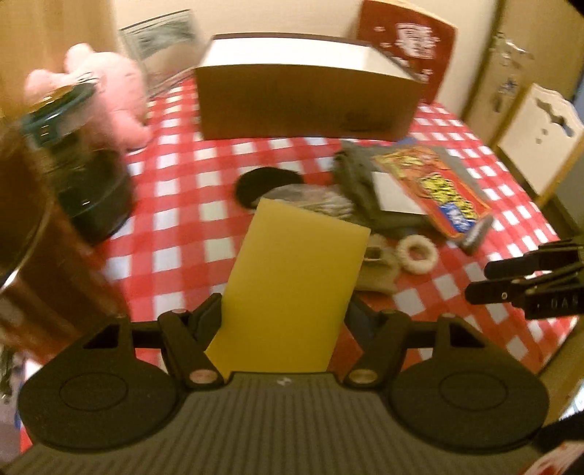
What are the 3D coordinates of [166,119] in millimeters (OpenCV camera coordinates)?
(-206, -199, 421)

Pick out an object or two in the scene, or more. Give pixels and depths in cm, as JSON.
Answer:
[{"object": "yellow sponge", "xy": [296, 285], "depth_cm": 14.3}, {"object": "red bag", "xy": [409, 44], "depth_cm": 45.2}, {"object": "dark jar", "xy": [84, 183], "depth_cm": 20.6}]

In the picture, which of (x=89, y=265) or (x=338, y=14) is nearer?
(x=89, y=265)

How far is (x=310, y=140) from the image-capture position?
396 mm

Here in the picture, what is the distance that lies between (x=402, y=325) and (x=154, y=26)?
0.65 meters

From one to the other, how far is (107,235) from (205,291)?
0.14m

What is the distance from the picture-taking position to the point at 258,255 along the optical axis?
149mm

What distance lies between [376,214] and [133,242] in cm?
26.3

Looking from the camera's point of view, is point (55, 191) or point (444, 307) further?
point (444, 307)

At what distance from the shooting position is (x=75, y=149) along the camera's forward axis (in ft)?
0.60

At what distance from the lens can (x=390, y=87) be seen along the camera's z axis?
33.5 cm

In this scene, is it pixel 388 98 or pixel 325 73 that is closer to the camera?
pixel 325 73

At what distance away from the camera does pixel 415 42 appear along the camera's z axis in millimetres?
443

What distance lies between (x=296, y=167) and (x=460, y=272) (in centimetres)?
24.7

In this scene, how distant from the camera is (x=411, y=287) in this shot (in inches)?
9.88

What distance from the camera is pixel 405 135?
0.41 meters

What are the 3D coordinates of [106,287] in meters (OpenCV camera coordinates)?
(-0.138, 0.043, 0.178)

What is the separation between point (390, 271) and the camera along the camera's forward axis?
24.8 cm
